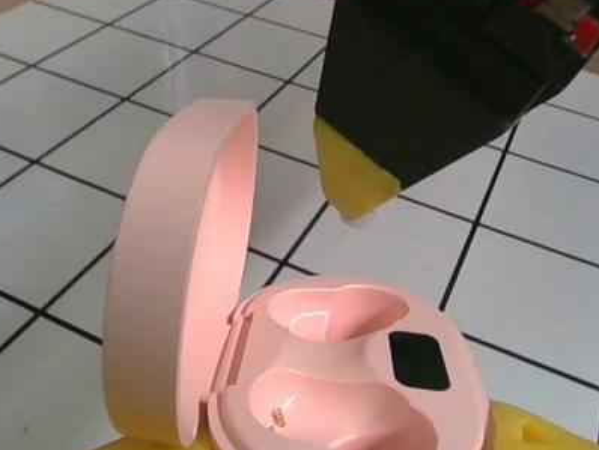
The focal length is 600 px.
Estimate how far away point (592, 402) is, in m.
0.320
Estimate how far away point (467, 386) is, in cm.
8.3
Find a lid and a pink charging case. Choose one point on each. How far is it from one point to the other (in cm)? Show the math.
Lid: at (184, 229), depth ≈ 6.5 cm
Pink charging case: at (334, 389), depth ≈ 8.0 cm
Offset in the image plane ≈ 2.7 cm
Depth offset = 8.0 − 6.5 = 1.5 cm
Straight-line distance = √(offset in the image plane² + depth offset²) = √(2.7² + 1.5²) = 3.1 cm
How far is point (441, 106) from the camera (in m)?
0.158
